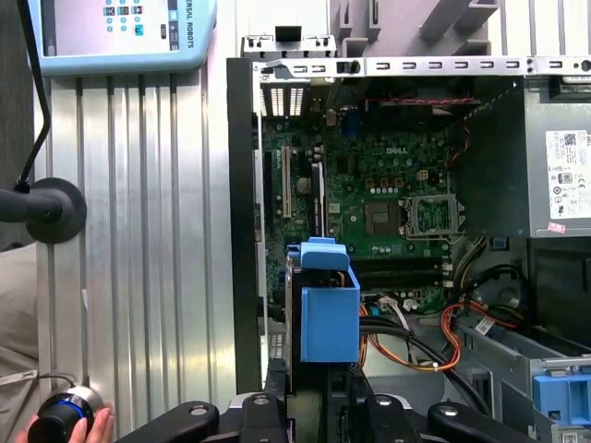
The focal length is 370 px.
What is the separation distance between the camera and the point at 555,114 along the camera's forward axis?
0.320 meters

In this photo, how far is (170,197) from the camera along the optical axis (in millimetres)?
466

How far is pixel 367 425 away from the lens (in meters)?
0.103

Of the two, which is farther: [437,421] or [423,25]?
[423,25]

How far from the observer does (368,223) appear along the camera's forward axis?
17.83 inches

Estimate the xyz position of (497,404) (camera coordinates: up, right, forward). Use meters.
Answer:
(-0.179, 0.202, 0.361)

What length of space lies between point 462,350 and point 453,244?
13.0cm

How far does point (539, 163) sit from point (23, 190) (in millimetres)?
531

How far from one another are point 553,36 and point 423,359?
45.4 cm

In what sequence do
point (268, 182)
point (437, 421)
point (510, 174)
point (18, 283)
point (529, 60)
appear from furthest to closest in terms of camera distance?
point (18, 283) → point (268, 182) → point (510, 174) → point (529, 60) → point (437, 421)

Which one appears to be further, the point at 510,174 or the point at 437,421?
the point at 510,174

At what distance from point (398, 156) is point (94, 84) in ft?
1.312

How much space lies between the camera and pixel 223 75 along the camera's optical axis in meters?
0.470

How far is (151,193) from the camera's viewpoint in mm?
465

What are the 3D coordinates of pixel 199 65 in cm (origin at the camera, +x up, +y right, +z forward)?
(19.7, -11.9, 44.5)

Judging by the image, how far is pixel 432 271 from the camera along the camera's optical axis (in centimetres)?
45.5

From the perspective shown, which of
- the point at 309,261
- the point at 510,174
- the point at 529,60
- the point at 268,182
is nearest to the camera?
the point at 309,261

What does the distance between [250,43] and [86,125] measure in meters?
0.263

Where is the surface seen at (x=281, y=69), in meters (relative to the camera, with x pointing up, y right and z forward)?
(0.129, -0.012, 0.301)

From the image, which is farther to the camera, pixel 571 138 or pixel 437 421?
pixel 571 138

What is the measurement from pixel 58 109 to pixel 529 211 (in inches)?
21.60

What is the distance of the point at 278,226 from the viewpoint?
45.0 centimetres

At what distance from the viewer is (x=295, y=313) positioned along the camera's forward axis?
12.8 centimetres
